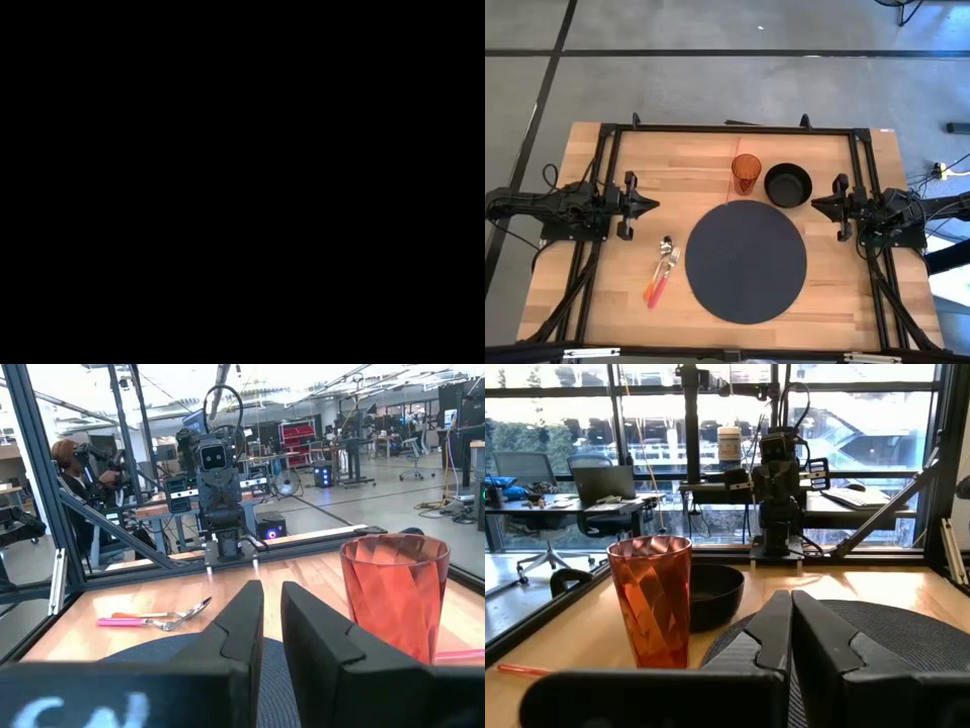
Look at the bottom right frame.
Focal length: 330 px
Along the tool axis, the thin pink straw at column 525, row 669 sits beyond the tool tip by 23 centimetres.
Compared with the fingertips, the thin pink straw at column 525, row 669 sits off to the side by 30 centimetres left.
